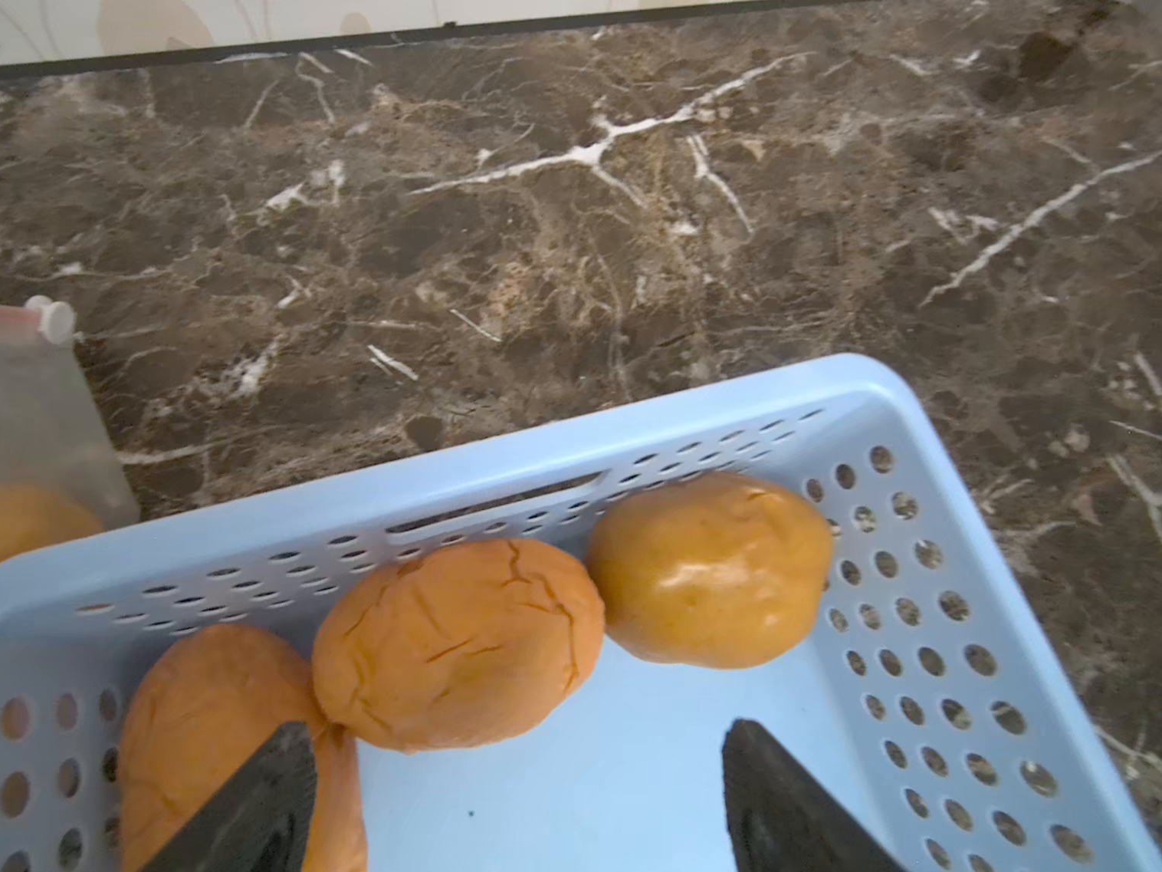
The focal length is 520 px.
### Moving leftward in the image from the smoother tan potato located at (706, 554), is the gripper heading toward or away from the wrinkled orange potato located at (226, 688)?
toward

### If you cut out the wrinkled orange potato located at (226, 688) and the smoother tan potato located at (706, 554) and pasted them in a row reversing their left-to-right order, which would be leftmost, the smoother tan potato located at (706, 554) or the wrinkled orange potato located at (226, 688)?
the smoother tan potato

